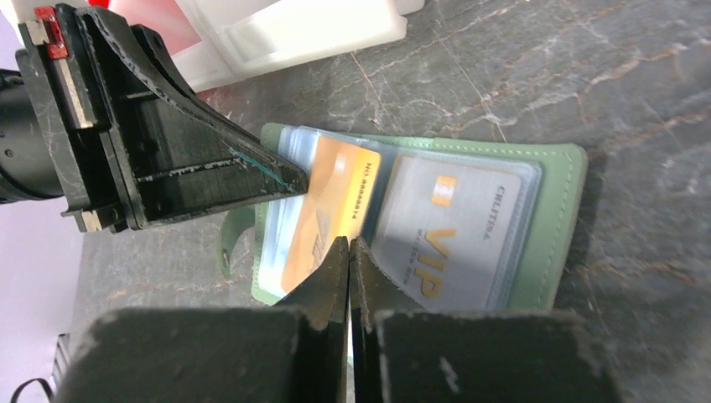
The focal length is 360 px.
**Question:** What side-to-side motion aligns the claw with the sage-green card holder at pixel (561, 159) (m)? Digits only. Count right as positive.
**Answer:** +0.066

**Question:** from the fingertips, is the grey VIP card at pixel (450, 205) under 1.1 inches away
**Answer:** No.

